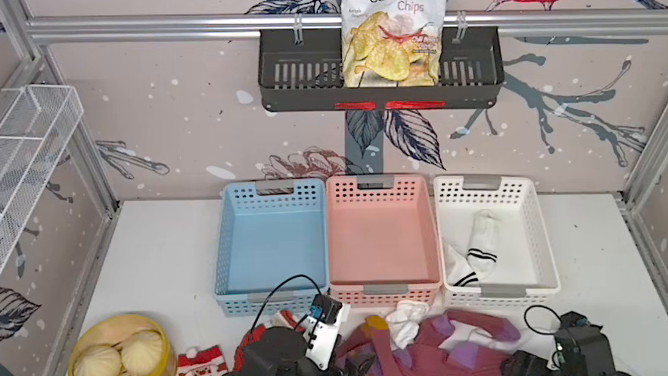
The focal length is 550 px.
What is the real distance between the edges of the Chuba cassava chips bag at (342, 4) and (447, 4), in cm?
16.7
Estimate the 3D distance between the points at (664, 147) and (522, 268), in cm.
40.2
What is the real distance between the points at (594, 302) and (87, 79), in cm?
106.3
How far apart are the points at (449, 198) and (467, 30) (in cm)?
37.7
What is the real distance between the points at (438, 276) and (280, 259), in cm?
33.2
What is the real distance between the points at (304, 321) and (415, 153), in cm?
63.7
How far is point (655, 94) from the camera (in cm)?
110.3
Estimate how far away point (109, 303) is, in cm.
107.5
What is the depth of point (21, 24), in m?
0.924
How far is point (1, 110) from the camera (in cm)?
87.2
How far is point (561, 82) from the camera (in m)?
1.097
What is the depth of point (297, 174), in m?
1.232
